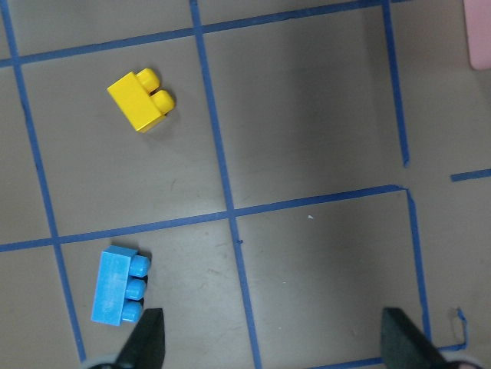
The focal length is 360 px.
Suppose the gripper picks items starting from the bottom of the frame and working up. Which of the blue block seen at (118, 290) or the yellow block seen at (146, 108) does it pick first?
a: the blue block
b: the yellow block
a

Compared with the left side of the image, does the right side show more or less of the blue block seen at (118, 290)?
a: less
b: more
a

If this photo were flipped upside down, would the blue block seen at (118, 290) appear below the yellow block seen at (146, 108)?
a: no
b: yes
a

